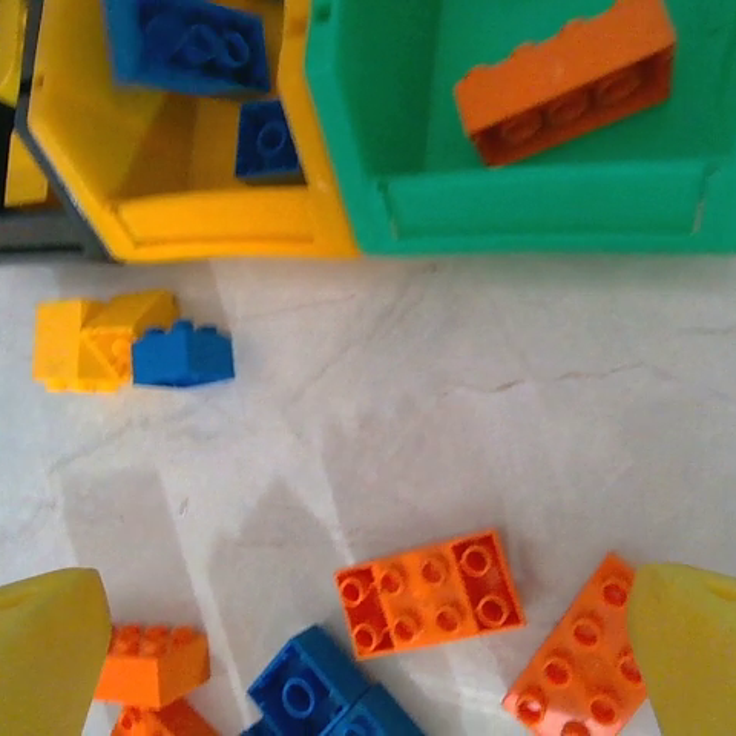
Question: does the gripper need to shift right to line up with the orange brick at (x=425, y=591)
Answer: Yes

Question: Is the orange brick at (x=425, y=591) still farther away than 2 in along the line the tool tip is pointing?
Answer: Yes

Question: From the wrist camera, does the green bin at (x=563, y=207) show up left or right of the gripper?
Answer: Right

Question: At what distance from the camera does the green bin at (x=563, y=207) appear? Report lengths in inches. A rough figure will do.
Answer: About 7 in

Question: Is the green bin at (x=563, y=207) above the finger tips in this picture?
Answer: Yes

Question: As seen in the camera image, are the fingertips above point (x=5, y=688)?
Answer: Yes

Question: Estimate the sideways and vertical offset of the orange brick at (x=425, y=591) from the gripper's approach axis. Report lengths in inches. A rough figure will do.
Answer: Right: 1 in, then down: 3 in

